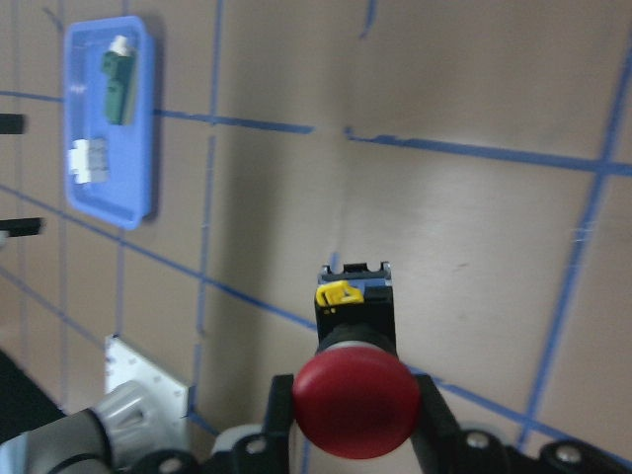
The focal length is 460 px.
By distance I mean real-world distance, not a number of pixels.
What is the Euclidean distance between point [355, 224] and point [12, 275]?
I'd say 1116mm.
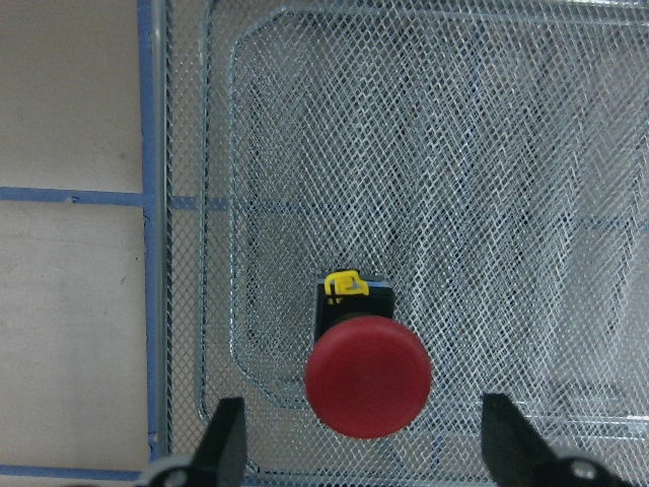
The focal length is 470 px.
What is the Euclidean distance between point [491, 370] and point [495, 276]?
I'd say 67mm.
